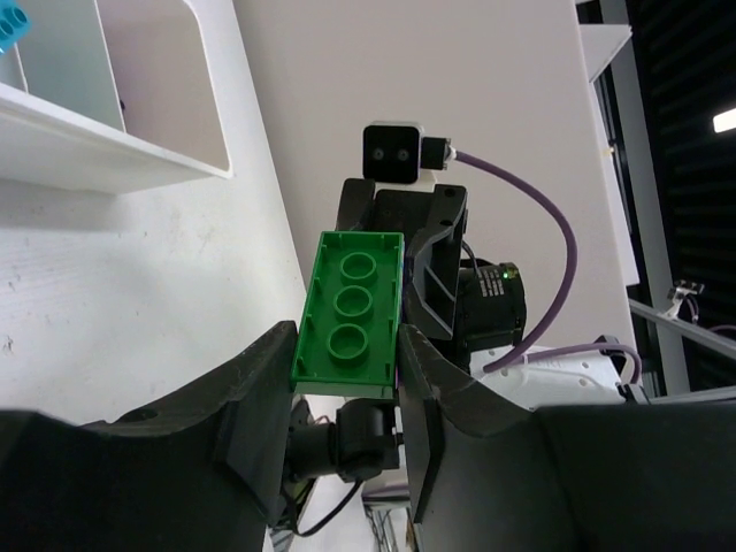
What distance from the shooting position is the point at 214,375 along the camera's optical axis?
0.096 m

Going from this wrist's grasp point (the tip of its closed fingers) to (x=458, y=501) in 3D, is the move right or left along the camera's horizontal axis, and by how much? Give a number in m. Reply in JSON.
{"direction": "right", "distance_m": 0.018}

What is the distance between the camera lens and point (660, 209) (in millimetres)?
3201

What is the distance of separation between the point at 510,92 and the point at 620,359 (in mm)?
474

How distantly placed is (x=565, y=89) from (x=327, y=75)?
39.8 cm

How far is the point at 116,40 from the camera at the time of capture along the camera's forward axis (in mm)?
349

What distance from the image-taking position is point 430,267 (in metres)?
0.262

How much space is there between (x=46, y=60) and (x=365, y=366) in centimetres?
29.6

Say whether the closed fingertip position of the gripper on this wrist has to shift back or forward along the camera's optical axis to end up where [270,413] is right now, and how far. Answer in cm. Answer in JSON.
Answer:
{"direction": "back", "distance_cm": 4.9}

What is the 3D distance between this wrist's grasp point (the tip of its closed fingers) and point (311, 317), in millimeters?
15

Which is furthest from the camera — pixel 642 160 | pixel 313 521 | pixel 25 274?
pixel 642 160

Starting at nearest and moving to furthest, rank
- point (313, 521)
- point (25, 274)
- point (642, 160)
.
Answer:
1. point (25, 274)
2. point (313, 521)
3. point (642, 160)

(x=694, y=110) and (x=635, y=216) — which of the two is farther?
(x=635, y=216)

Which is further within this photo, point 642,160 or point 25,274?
point 642,160

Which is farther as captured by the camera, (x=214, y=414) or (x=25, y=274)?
(x=25, y=274)

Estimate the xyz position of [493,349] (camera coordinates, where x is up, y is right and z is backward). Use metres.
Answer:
(-0.061, 0.113, -0.411)

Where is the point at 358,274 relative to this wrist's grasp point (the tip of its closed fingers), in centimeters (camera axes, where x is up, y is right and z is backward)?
(1.9, 0.1, -1.3)

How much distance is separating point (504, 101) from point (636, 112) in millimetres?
3029

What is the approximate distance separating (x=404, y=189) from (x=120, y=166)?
7.32 inches

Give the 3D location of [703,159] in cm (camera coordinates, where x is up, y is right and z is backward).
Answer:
(79.0, 213.3, -285.0)

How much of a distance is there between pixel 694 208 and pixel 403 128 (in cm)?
353.4

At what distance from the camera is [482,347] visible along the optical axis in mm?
379

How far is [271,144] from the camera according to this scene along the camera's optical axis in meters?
0.807

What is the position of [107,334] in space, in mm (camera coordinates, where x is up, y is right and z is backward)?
(-37, -187, -317)

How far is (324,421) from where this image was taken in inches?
28.56

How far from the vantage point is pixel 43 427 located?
34 mm

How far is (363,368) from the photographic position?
0.134 metres
